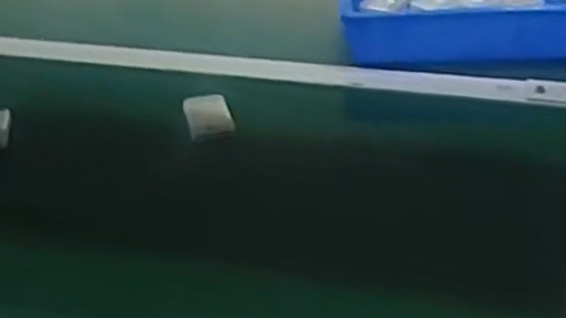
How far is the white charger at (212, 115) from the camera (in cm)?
79.8
